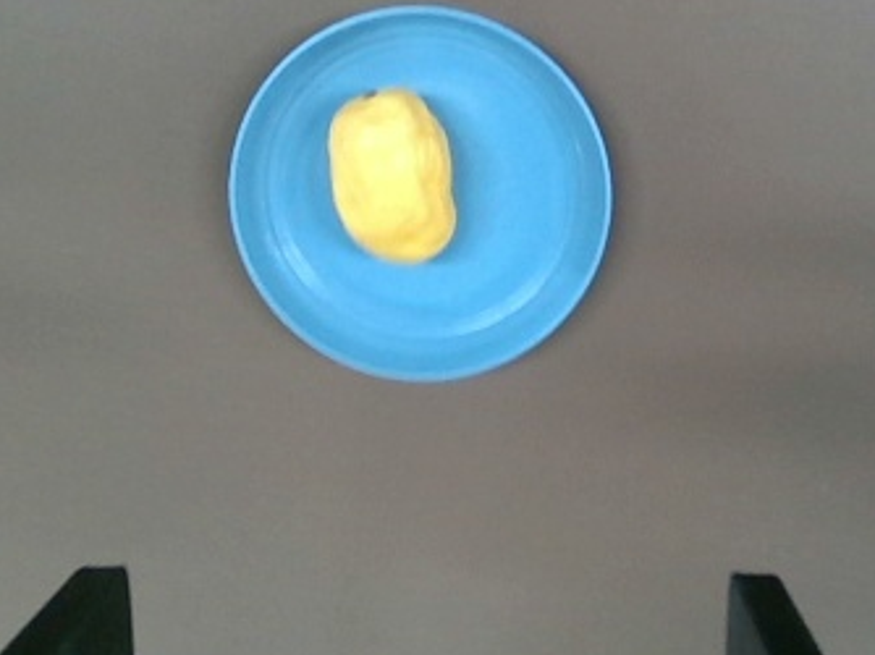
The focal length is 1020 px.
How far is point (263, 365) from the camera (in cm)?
57.3
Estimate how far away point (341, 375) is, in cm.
57.4
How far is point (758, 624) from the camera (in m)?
0.131
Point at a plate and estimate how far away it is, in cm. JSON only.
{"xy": [451, 315], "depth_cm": 55.8}
